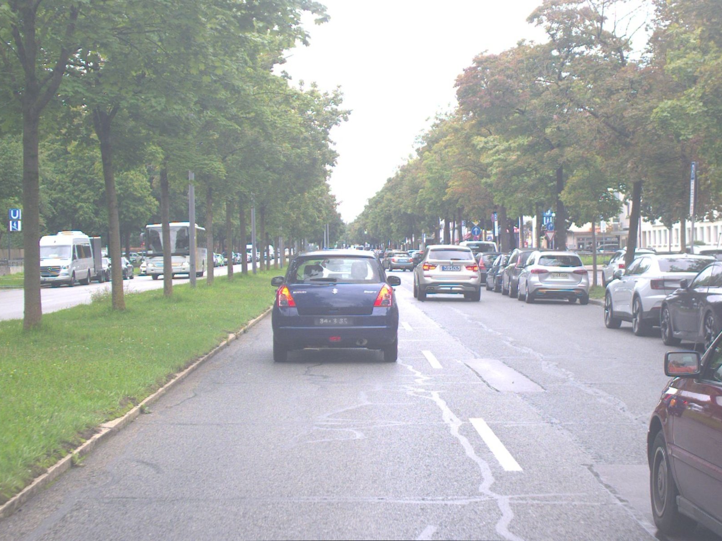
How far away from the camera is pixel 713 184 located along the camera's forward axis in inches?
1440

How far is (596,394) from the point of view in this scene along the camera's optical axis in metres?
16.3

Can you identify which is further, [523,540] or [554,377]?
[554,377]

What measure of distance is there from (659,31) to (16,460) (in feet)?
121

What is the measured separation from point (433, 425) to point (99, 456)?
3390mm

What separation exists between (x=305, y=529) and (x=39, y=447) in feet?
8.06

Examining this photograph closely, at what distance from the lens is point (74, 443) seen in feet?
35.5

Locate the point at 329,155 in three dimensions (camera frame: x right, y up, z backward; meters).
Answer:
(-1.29, 4.69, -63.25)

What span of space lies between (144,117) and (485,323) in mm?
7798

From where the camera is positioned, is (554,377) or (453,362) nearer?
(554,377)

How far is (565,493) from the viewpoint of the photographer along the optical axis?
959cm

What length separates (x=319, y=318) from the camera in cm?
1963

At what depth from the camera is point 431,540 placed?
323 inches

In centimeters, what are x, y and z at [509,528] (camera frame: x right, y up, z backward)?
(82, -142, -857)

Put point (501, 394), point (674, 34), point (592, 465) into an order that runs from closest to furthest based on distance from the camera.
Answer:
1. point (592, 465)
2. point (501, 394)
3. point (674, 34)

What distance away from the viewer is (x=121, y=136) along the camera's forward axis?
29255 millimetres

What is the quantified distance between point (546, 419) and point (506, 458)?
2.84 metres

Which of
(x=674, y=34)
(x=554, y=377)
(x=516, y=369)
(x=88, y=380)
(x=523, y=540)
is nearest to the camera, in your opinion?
(x=523, y=540)

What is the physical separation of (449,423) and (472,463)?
2.44 meters

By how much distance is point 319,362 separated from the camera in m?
20.4

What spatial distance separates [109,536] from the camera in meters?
8.24

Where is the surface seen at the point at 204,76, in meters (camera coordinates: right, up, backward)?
(-2.32, 2.85, -22.88)

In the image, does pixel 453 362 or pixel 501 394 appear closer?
pixel 501 394
